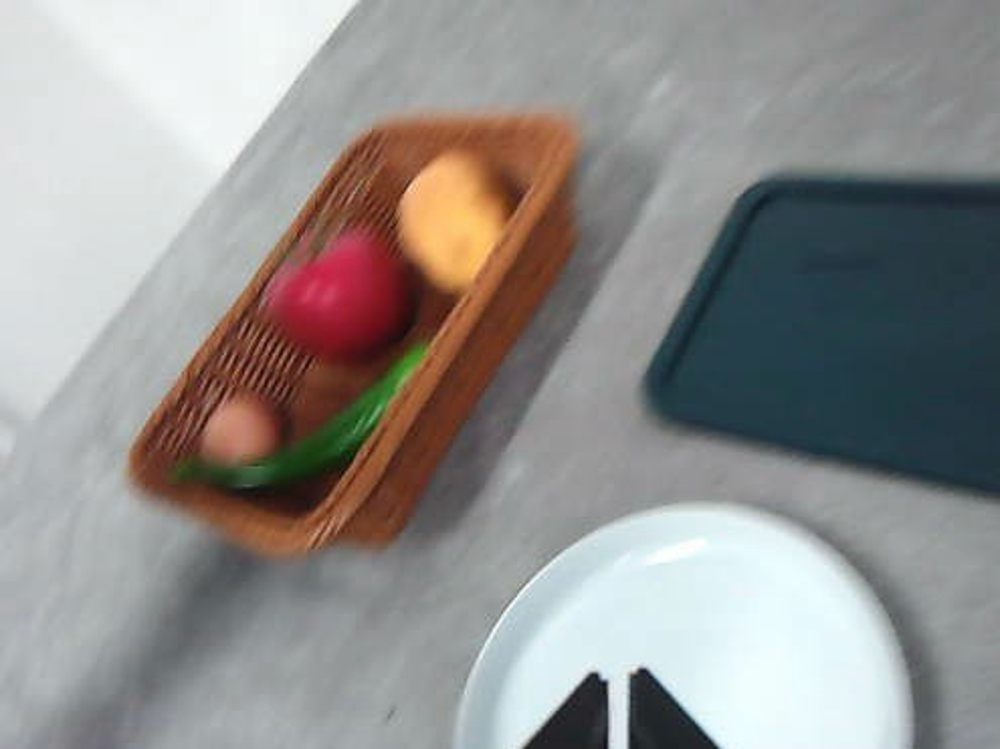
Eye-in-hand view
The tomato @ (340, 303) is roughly eighty-two millimetres across.
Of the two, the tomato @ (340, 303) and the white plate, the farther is the tomato.
